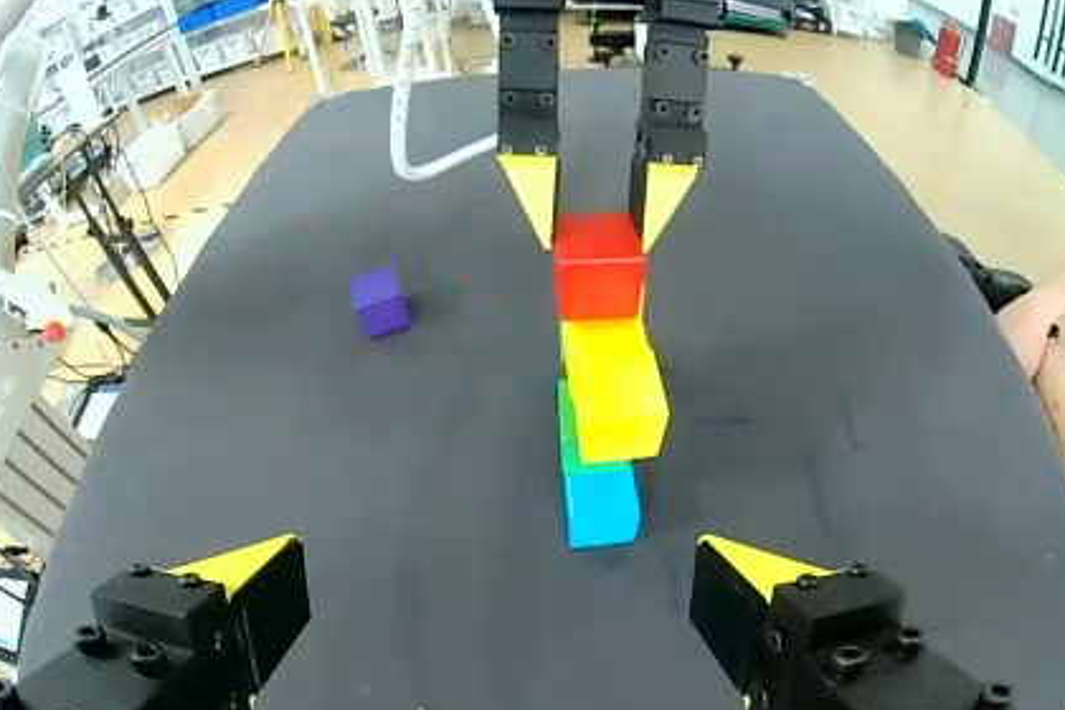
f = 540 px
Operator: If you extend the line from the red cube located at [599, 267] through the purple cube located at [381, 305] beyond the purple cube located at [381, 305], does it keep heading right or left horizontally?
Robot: left
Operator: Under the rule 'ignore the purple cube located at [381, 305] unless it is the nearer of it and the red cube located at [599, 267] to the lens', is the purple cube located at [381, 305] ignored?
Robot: yes
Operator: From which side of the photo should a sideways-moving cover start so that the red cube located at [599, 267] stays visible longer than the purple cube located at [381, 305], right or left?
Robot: left
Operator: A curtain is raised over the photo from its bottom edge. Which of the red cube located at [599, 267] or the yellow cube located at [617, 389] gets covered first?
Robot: the yellow cube
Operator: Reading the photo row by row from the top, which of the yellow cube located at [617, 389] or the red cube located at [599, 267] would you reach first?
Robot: the red cube
